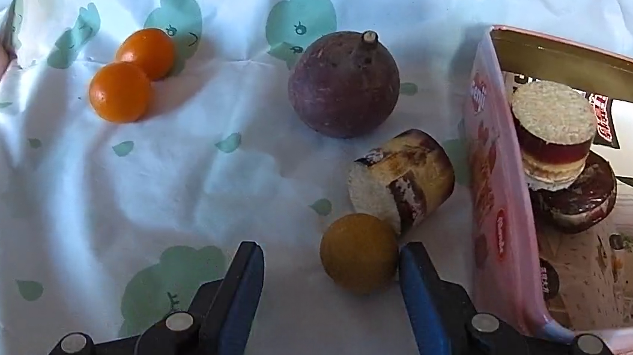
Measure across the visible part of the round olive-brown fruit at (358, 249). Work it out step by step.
True span ≈ 2.7 cm
Edges: (358, 213), (358, 294)
Apparent span = 294 - 213 = 81 px
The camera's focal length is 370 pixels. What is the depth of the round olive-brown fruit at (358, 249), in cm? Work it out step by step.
Depth = focal length * true span / apparent span = 370 * 2.7 / 81 = 12.3 cm
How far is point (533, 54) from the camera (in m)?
0.17
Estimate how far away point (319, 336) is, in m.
0.11
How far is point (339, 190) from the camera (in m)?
0.15
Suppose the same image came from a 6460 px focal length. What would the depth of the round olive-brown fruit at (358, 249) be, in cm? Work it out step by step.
Depth = focal length * true span / apparent span = 6460 * 2.7 / 81 = 215.3 cm
